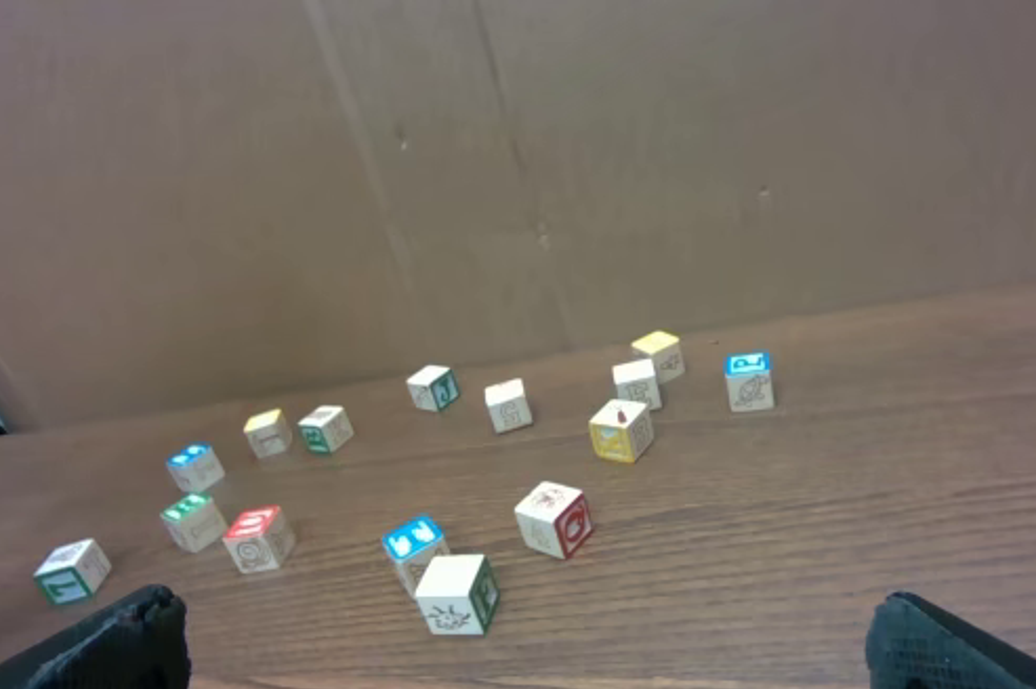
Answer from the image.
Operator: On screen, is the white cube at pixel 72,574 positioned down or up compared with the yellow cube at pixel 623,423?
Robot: down
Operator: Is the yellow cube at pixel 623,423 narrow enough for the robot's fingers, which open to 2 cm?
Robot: No.
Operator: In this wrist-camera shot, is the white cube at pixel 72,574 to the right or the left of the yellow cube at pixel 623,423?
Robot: left
